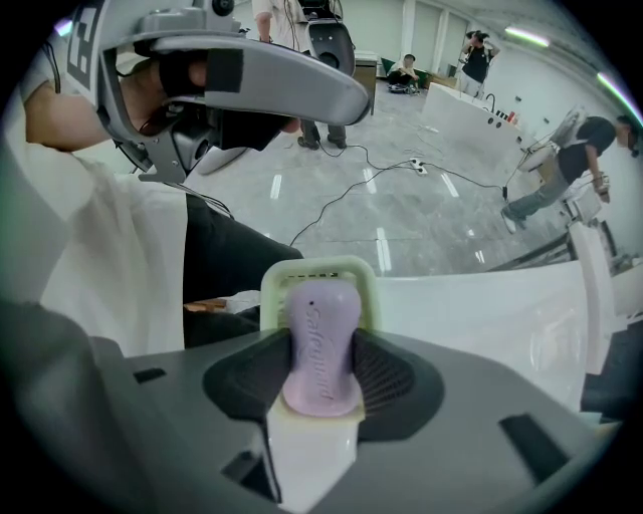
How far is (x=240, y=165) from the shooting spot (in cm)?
138.6

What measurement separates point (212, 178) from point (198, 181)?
0.252m

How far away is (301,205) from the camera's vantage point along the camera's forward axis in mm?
1097

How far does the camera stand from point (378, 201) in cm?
104.9

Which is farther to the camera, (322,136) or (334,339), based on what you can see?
(322,136)

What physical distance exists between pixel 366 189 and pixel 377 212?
0.226m

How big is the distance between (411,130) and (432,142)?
305 millimetres

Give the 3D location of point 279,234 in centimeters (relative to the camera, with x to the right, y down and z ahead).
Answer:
(-28.5, -13.1, 103.1)

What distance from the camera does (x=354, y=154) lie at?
126.0 cm

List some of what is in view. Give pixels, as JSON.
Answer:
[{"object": "pale green soap dish", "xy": [318, 273]}]

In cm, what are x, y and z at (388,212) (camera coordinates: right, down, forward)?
(48.3, -29.3, 101.0)

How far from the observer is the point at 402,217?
98.5 centimetres

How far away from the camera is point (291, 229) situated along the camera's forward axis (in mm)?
1035

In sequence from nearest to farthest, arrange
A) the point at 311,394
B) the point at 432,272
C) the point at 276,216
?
the point at 311,394
the point at 432,272
the point at 276,216

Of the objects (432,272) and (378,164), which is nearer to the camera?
(432,272)

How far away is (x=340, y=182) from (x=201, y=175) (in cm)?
169.6

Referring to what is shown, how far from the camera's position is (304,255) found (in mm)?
961

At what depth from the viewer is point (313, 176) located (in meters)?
1.193
